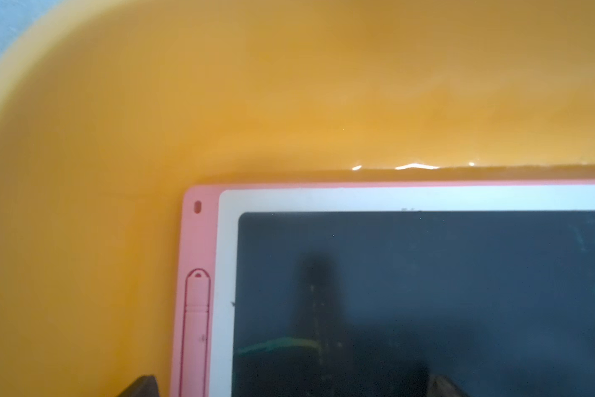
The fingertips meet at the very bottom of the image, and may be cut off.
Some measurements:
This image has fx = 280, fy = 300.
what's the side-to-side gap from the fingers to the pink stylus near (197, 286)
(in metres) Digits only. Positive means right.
-0.038
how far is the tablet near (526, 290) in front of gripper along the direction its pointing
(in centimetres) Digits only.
1.9
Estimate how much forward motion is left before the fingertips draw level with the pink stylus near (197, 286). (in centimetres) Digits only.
2.7
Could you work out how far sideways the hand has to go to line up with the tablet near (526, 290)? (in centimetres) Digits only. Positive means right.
8.5
